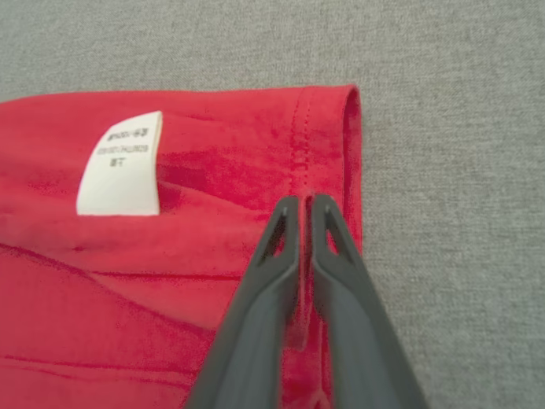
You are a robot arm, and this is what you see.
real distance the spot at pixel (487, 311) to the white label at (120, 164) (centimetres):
11.8
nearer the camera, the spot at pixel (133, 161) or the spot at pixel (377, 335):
spot at pixel (377, 335)
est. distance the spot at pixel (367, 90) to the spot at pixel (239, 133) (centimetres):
5.6
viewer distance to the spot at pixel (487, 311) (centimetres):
11.2
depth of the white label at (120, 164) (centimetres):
12.2
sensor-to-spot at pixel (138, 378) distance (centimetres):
12.4
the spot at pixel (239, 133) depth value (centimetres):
13.0
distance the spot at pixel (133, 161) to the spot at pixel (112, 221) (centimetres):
2.1
